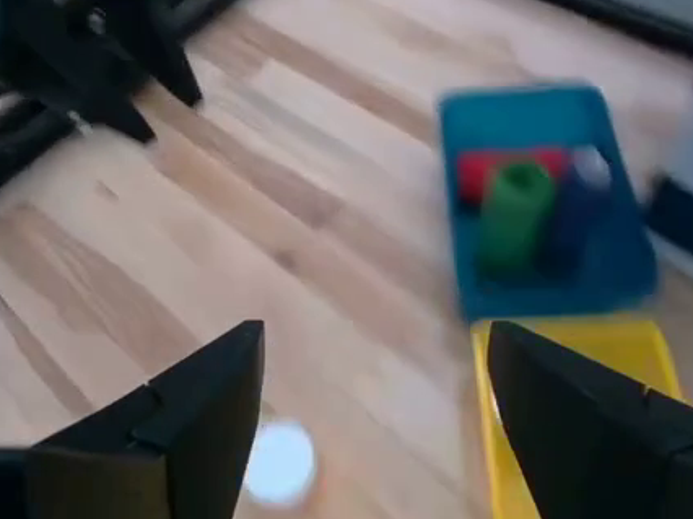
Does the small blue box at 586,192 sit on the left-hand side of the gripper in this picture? No
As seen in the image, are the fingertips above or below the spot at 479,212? Below.
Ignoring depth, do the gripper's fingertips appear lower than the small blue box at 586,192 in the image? Yes.
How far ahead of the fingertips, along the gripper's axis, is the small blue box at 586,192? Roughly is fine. Roughly 0.22 m.
